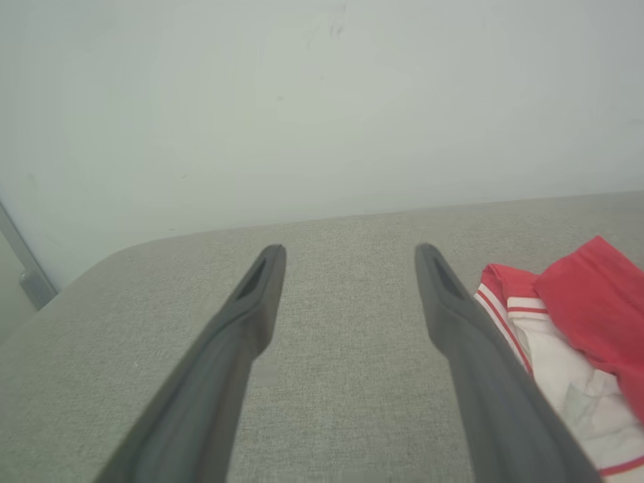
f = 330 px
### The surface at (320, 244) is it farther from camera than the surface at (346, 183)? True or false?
false

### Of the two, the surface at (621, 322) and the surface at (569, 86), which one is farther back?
surface at (569, 86)

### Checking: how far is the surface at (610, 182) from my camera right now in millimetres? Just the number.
583

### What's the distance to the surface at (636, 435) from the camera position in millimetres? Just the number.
164

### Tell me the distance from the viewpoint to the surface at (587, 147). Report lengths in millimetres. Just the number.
556

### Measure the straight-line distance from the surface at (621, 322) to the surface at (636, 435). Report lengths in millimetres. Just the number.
66

